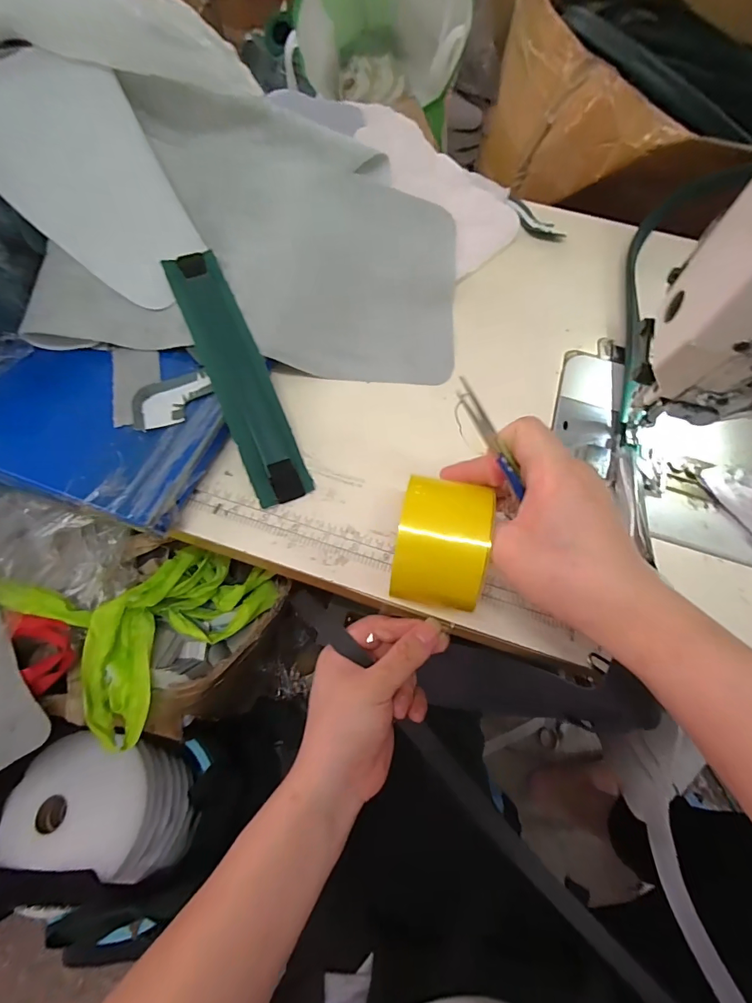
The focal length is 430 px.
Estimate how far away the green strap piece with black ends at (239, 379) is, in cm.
37.1
